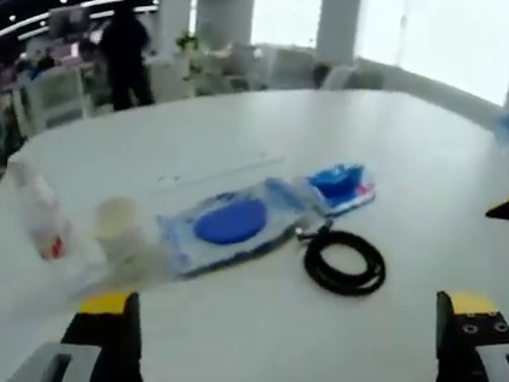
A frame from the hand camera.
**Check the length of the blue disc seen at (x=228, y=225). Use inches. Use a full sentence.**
The estimated length of the blue disc seen at (x=228, y=225) is 4.2 in.

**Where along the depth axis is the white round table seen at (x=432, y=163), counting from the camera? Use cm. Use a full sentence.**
In this image, the depth of the white round table seen at (x=432, y=163) is roughly 63.5 cm.

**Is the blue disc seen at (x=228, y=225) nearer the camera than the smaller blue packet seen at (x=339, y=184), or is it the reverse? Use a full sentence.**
Comparing the blue disc seen at (x=228, y=225) and the smaller blue packet seen at (x=339, y=184), the smaller distance from the camera belongs to the blue disc.

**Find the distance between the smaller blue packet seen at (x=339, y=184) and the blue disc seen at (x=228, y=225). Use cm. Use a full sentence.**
The distance separating the smaller blue packet seen at (x=339, y=184) and the blue disc seen at (x=228, y=225) is roughly 20.1 cm.

